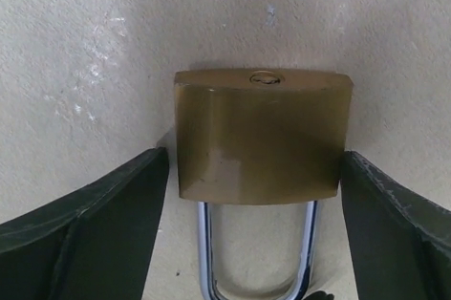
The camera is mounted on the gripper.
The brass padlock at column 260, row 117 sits 0.028 m from the gripper's fingertips.
